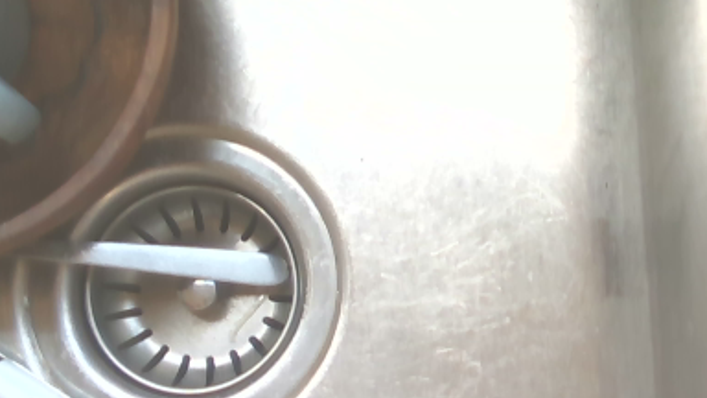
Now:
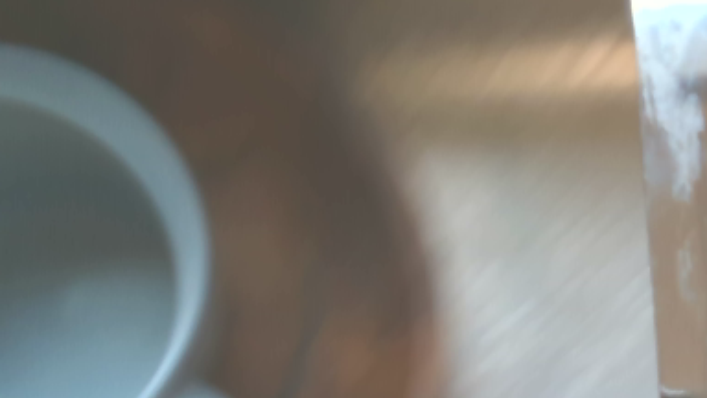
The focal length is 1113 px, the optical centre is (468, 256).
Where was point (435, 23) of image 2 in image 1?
out of view
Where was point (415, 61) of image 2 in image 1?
out of view
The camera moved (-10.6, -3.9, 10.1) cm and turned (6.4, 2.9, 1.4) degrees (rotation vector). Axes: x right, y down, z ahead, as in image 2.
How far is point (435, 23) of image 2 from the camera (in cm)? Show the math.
Match in image 1: out of view, so can't triangulate
Depth: about 30.3 cm
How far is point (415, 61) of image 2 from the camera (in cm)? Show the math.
Match in image 1: out of view, so can't triangulate
Depth: about 30.7 cm
